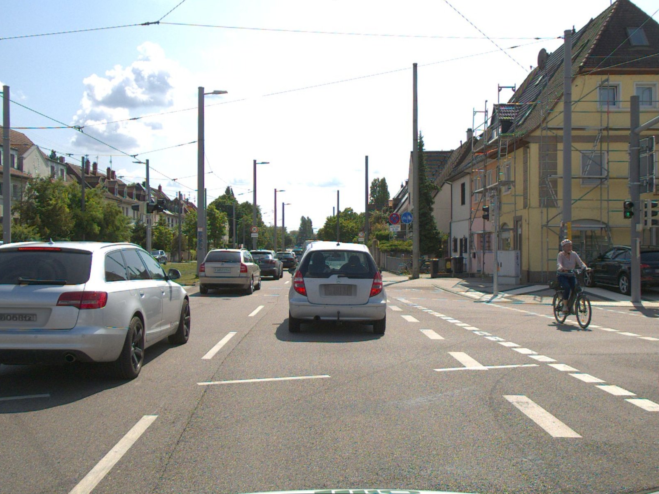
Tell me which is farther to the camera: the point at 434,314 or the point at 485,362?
the point at 434,314

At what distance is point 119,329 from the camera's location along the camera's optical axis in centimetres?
661

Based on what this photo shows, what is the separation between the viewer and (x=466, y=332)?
12.0 metres

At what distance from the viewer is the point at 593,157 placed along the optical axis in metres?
29.3

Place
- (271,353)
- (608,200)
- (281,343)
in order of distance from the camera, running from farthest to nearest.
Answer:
(608,200) → (281,343) → (271,353)

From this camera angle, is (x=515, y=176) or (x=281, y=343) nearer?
(x=281, y=343)

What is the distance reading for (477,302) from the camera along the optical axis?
20515mm

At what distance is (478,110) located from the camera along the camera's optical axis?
34.6 metres

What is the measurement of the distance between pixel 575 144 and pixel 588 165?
1.05 m

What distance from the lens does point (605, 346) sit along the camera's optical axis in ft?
33.5

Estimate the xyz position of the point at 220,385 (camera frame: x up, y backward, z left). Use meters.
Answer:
(-1.38, -6.97, 1.14)

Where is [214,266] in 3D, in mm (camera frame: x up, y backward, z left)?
(-609, -21176, 3658)

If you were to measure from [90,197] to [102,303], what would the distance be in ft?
229

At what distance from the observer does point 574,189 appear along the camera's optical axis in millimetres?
29137

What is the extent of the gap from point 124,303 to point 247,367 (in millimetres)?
1690

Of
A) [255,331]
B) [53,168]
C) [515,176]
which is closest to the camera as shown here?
[255,331]

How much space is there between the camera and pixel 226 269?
21.1m

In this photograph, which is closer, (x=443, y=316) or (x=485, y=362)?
(x=485, y=362)

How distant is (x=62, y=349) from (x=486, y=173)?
110 feet

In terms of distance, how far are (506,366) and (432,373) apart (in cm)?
119

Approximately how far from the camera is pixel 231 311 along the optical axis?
1517 centimetres

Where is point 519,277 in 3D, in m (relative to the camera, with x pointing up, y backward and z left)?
(-1.25, -28.52, -8.17)

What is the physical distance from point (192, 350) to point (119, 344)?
2605mm
